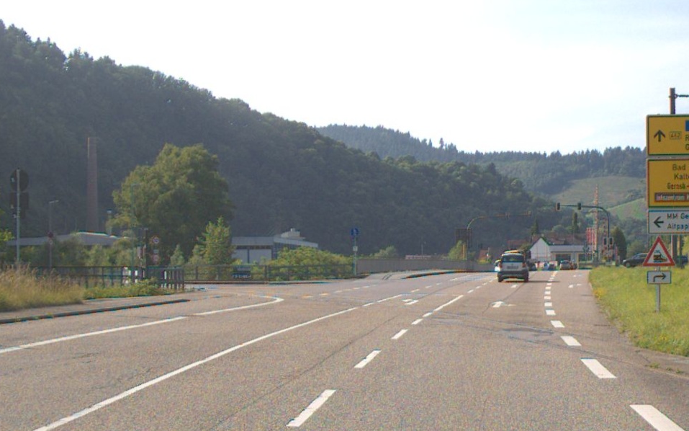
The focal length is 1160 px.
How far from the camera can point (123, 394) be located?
1213 centimetres

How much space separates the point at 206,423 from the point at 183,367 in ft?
15.7

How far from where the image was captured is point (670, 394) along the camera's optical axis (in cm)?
1231

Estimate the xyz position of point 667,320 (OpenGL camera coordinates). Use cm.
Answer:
(620, -192, -2187)

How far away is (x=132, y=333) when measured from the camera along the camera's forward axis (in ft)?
67.4

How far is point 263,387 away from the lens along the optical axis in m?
12.9

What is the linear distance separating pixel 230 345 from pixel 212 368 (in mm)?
3763

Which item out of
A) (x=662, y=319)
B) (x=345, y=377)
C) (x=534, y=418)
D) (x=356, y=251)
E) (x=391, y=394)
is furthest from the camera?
(x=356, y=251)

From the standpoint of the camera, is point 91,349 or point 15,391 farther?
point 91,349

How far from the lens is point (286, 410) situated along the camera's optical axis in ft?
36.0

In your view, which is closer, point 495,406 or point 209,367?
point 495,406

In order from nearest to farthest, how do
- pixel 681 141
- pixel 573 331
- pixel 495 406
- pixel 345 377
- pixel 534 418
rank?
1. pixel 534 418
2. pixel 495 406
3. pixel 345 377
4. pixel 573 331
5. pixel 681 141

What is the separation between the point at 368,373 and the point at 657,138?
53.4ft

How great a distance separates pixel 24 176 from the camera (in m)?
32.6

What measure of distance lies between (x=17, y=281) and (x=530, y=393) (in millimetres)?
21278

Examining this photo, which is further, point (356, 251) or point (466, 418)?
point (356, 251)

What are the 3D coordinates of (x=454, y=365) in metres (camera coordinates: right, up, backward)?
(1.49, -1.94, -15.65)

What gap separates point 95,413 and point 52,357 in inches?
220

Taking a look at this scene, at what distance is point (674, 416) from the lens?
10.7 m

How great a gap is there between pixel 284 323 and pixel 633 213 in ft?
32.1

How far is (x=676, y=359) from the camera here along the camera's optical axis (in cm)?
1647

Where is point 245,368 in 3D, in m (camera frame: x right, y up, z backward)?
(-1.22, -1.83, -14.68)

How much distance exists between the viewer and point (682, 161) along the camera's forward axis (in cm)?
2828
